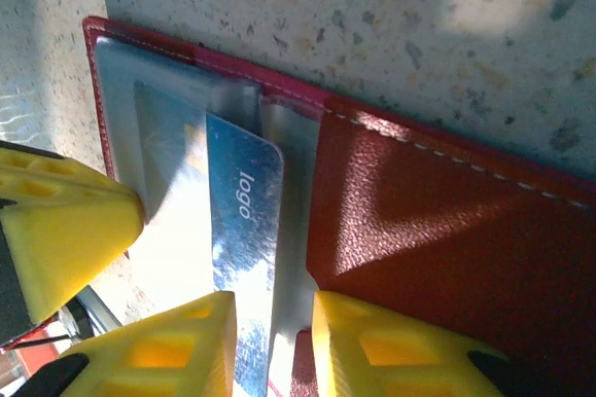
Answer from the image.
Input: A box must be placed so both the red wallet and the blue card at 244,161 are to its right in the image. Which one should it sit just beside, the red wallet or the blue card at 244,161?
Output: the blue card
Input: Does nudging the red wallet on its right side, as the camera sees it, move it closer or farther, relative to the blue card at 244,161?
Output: closer
